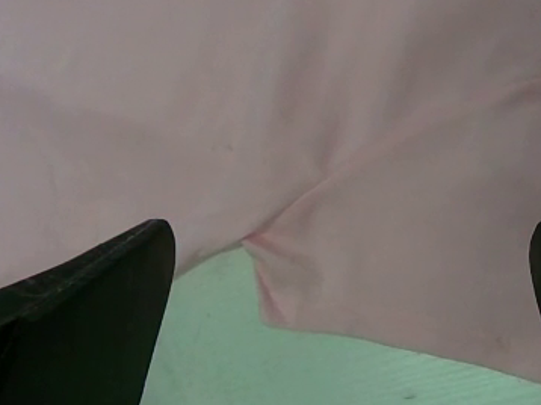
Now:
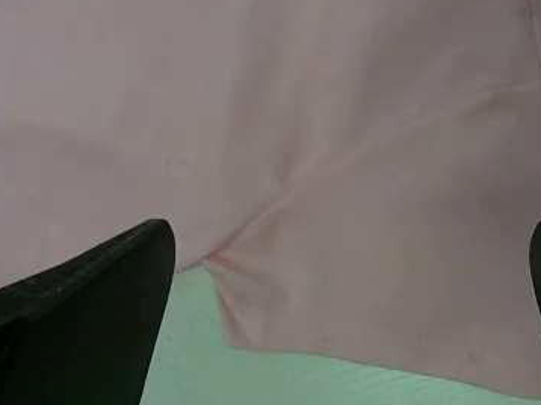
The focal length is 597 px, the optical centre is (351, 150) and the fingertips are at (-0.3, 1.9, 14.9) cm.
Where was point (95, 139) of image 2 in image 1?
[147, 125]
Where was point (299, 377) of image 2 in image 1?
[330, 357]
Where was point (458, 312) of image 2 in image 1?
[486, 298]
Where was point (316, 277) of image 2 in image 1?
[350, 260]
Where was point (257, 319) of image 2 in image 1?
[293, 299]
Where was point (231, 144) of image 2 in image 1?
[274, 130]
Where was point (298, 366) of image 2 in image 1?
[329, 346]
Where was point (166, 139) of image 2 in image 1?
[213, 125]
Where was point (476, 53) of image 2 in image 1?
[511, 44]
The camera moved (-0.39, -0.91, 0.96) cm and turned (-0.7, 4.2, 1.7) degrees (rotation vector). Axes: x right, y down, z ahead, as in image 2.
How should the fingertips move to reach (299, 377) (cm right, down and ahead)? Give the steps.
In image 1: (330, 357)
Lens distortion: small
Corrected for the turn = (330, 357) rotated by (0.7, -4.2, -1.7) degrees = (292, 351)
Disparity in y = 351 - 377 = -26 px
Pixels from centre = 351 - 150 = 201 px
Depth = (focal length * move down - pixels from centre * move ahead) / disparity = (597 * (-0.91) - 201 * 0.96) / (-26) = (-543.27 - 192.96) / (-26) = -736.23 / (-26) = 28.3 cm
Right of the camera = (x - centre x) * depth / focal length = (299 - 351) * 28.3 / 597 = -2.5 cm
Down from the camera = (y - centre y) * depth / focal length = (377 - 150) * 28.3 / 597 = 10.8 cm
From the fingertips = (right, down, depth) - fingertips = (-2.5, 10.8, 28.3) - (-0.3, 1.9, 14.9) = (-2.2, 8.9, 13.4) cm
Between the fingers? no
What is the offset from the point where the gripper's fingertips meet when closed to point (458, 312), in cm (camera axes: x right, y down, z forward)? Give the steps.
In image 1: (486, 298)
Lens distortion: small
Corrected for the turn = (486, 298) rotated by (0.7, -4.2, -1.7) degrees = (444, 285)
Disparity in y = 285 - 312 = -27 px
Pixels from centre = 285 - 150 = 135 px
Depth = (focal length * move down - pixels from centre * move ahead) / disparity = (597 * (-0.91) - 135 * 0.96) / (-27) = (-543.27 - 129.6) / (-27) = -672.87 / (-27) = 24.9 cm
Right of the camera = (x - centre x) * depth / focal length = (458 - 351) * 24.9 / 597 = 4.5 cm
Down from the camera = (y - centre y) * depth / focal length = (312 - 150) * 24.9 / 597 = 6.8 cm
From the fingertips = (right, down, depth) - fingertips = (4.5, 6.8, 24.9) - (-0.3, 1.9, 14.9) = (4.8, 4.9, 10.0) cm
Between the fingers? no
